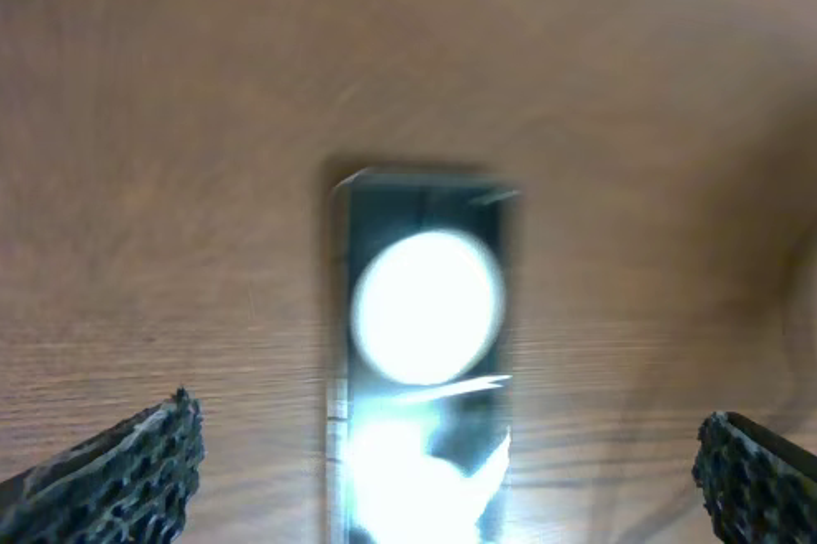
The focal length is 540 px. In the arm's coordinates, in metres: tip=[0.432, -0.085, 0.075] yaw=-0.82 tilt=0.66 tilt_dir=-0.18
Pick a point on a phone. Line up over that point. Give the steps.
Phone: at (417, 397)
Spot straight below the gripper: (304, 330)
Gap right in the picture ≈ 0.038 m
Gap up in the picture ≈ -0.027 m
Picture right, in the arm's axes = (cos(yaw), sin(yaw)) = (cos(-0.82), sin(-0.82)) = (0.682, -0.731)
Picture up, in the arm's axes = (-sin(yaw), cos(yaw)) = (0.731, 0.682)
Move = gap right × picture right + gap up × picture up = 0.038 × (0.682, -0.731) + (-0.027) × (0.731, 0.682) = (0.006, -0.046) m
New position = tip + move = (0.432, -0.085) + (0.006, -0.046) = (0.438, -0.131) m
Length of the move = √(0.006² + (-0.046)²) = 0.046 m
Already lined up (within 0.02 m)? 0.046 ≥ 0.02, so no
